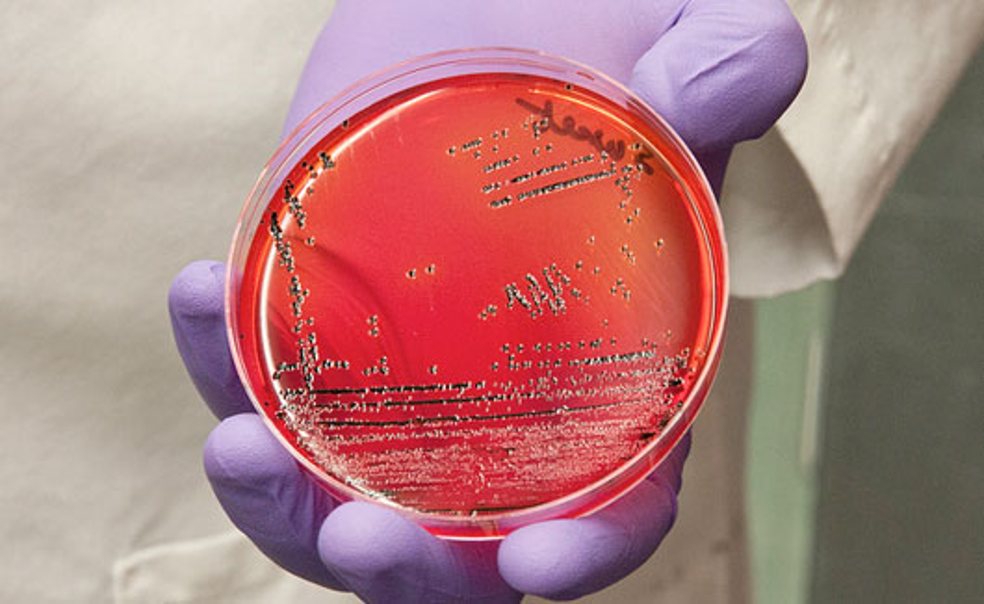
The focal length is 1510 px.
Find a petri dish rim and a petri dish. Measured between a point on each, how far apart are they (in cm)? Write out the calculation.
Petri dish rim: pixel (459, 69), depth ~ 29.8 cm
Petri dish: pixel (479, 290), depth ~ 29.2 cm
Offset in the image plane ~ 4.4 cm
Depth offset = 29.8 - 29.2 = 0.6 cm
Distance = sqrt(offset in the image plane**2 + depth offset**2) = sqrt(4.4**2 + 0.6**2) = 4.4 cm
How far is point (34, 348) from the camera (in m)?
0.380
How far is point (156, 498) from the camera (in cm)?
40.2
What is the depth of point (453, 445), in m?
0.292
